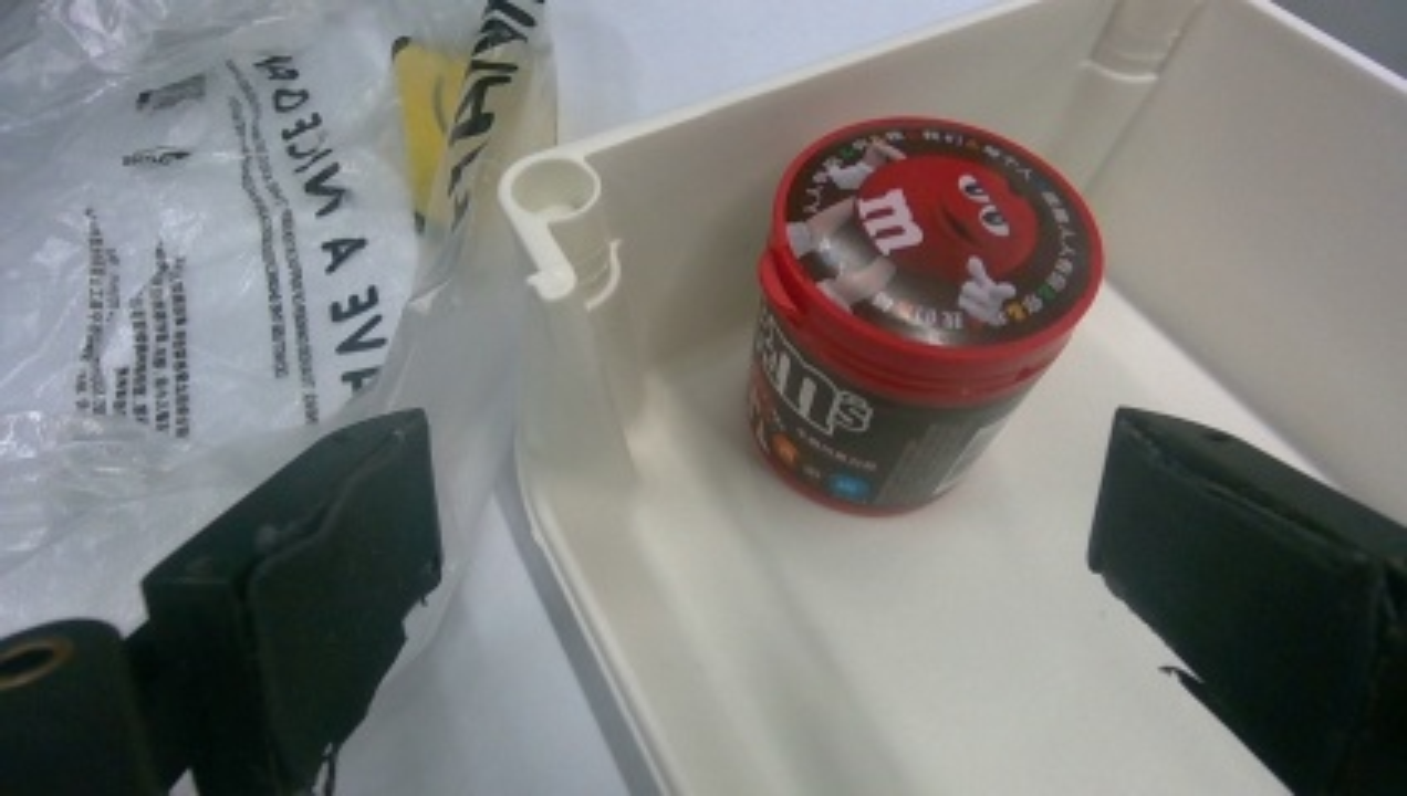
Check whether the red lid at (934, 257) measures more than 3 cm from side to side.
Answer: Yes
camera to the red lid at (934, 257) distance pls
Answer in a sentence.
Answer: It's about 13.4 cm away.
